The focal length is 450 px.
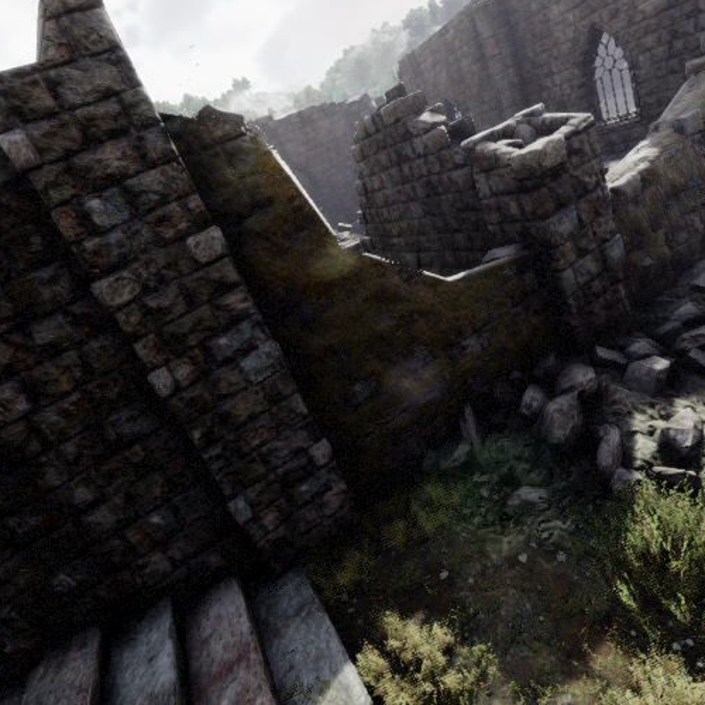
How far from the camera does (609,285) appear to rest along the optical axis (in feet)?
23.5

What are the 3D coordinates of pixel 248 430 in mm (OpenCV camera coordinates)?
(-1196, 880, 5421)

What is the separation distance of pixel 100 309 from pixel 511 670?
5.22 metres

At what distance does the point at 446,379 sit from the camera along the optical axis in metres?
6.72

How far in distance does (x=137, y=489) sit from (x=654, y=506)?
555 centimetres

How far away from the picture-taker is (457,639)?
4.49 metres

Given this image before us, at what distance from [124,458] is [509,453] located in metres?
4.83

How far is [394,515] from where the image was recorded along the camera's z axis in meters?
6.19

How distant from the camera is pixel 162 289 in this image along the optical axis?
4730 mm

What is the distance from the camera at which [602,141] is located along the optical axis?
1511 cm

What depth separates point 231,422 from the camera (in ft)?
17.5

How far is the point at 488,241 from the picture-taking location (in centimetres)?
830

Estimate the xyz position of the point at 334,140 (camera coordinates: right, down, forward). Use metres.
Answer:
(-0.96, -12.05, 24.50)

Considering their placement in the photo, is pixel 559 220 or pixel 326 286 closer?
pixel 326 286

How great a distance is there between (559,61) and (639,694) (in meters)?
18.0

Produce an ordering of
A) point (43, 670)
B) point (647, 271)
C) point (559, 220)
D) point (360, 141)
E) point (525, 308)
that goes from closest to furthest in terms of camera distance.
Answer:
1. point (43, 670)
2. point (559, 220)
3. point (525, 308)
4. point (647, 271)
5. point (360, 141)

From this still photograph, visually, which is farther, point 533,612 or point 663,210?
point 663,210

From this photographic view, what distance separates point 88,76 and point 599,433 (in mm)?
6769

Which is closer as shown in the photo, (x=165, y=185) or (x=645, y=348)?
(x=165, y=185)

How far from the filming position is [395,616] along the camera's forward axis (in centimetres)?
489

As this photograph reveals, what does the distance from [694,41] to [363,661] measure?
1623cm

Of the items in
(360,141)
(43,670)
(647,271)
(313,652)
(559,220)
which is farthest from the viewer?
(360,141)

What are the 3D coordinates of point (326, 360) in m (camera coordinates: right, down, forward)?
(-0.33, 0.07, 5.88)
